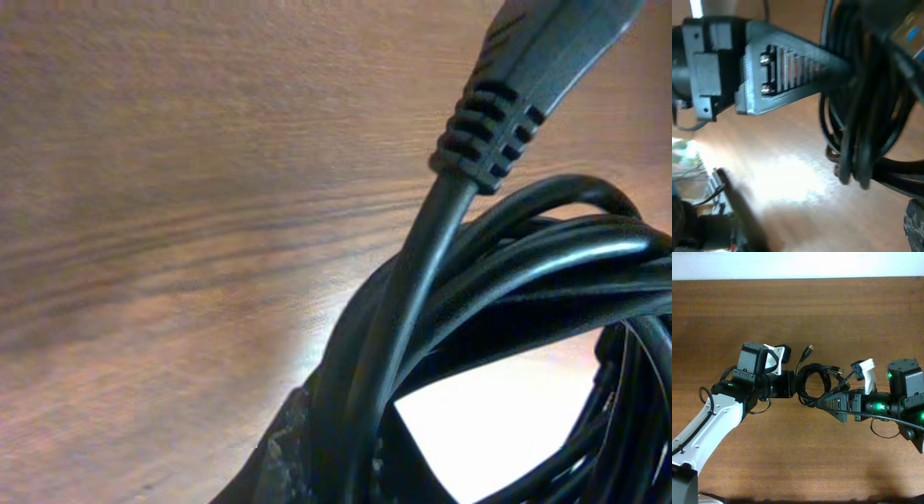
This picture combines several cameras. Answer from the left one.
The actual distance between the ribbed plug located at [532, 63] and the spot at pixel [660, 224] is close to 56.7 cm.
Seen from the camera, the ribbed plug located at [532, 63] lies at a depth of 7.2 cm.
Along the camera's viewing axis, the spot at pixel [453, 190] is 7.5 cm out.
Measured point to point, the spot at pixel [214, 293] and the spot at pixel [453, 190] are 14.8 cm apart.
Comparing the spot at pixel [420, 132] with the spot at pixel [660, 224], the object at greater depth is the spot at pixel [660, 224].
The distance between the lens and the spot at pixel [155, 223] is 18.9 cm.
